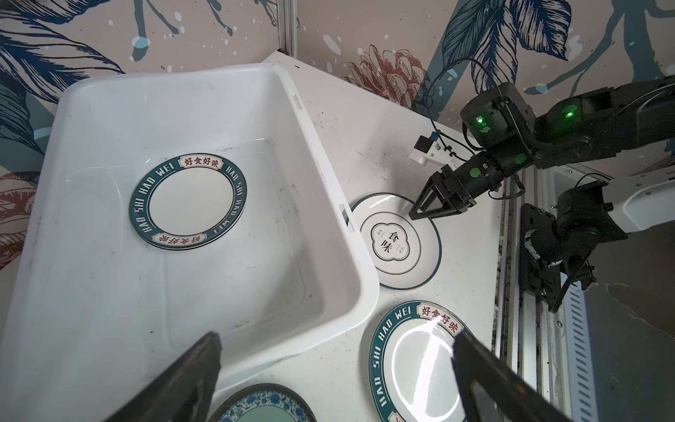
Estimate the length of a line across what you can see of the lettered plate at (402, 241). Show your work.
True size ~ 18.1 cm
Edges: (383, 193), (420, 285)
Apparent size = sqrt((420 - 383)**2 + (285 - 193)**2) = 99 px
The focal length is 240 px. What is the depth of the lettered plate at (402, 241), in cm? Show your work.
Distance from the camera = focal length * true size / apparent size = 240 * 18.1 / 99 = 43.9 cm
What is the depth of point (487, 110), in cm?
32.3
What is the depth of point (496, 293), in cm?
43.4
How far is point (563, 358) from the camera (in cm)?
38.6
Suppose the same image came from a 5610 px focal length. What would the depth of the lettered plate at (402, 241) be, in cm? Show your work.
Distance from the camera = focal length * true size / apparent size = 5610 * 18.1 / 99 = 1025.7 cm
